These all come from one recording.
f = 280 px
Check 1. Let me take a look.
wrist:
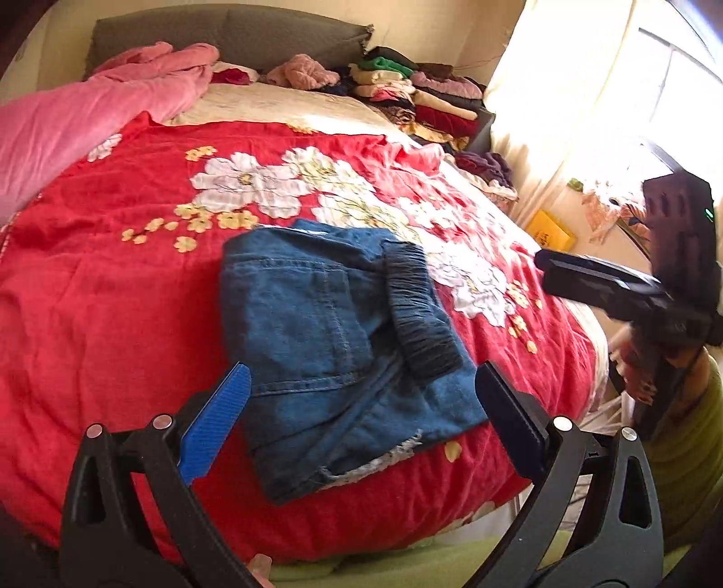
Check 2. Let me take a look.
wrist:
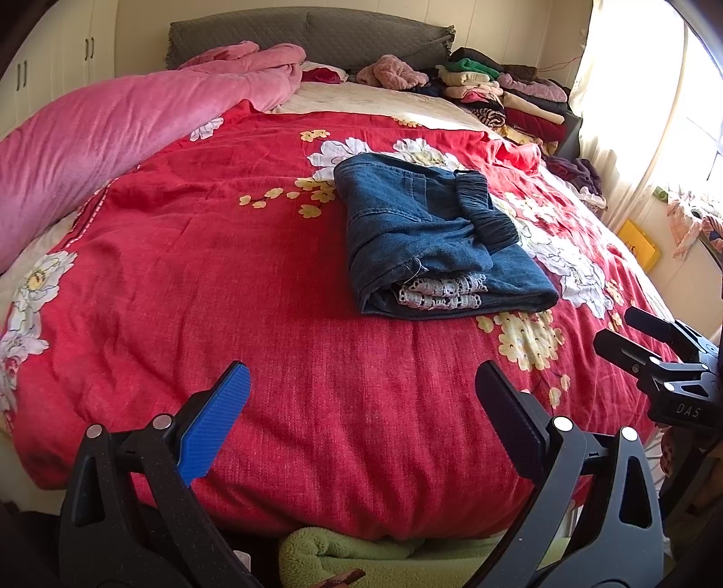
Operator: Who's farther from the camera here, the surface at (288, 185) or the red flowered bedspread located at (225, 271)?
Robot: The more distant is the surface at (288, 185).
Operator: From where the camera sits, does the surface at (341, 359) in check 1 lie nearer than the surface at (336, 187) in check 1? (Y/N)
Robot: Y.
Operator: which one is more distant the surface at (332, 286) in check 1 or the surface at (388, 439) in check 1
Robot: The surface at (332, 286) in check 1 is farther.
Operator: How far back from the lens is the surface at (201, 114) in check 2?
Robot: About 41.3 cm from the camera.
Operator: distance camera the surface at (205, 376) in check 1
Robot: It's about 15.7 cm away.
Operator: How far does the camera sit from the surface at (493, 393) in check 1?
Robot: Around 8.8 cm.
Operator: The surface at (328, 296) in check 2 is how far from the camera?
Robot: 19.8 cm or so.
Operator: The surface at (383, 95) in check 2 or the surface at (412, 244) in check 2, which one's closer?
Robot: The surface at (412, 244) in check 2.
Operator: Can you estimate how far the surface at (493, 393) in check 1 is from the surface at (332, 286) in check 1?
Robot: Estimated: 13.3 cm.
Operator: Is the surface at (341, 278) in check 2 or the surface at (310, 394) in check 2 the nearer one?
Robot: It looks like the surface at (310, 394) in check 2 is nearer.
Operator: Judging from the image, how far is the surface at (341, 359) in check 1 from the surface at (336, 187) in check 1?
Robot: roughly 29.9 cm
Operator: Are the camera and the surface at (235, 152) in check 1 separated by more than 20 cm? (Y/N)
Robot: Y.
